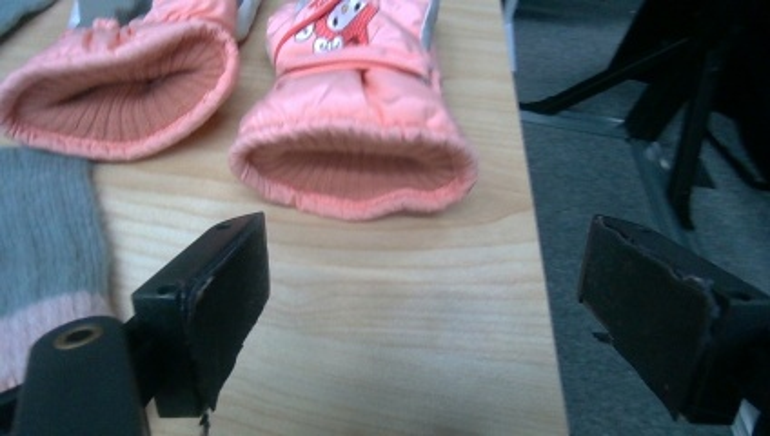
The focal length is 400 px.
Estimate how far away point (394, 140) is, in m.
0.140
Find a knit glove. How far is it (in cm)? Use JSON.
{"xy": [55, 264], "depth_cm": 14.1}
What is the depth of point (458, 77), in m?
0.259
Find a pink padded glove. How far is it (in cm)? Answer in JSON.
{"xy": [124, 86], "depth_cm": 17.7}
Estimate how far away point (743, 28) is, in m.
0.917
